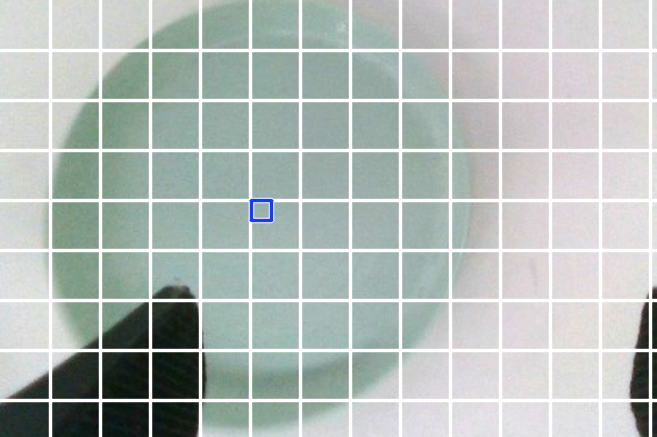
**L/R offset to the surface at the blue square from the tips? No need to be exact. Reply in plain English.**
The lateral move that lines the hand up with the surface at the blue square is 6 centimeters to the left.

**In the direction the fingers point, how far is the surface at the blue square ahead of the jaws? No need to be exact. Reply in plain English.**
For the fingertips to be even with the surface at the blue square, the arm must advance 19 centimeters.

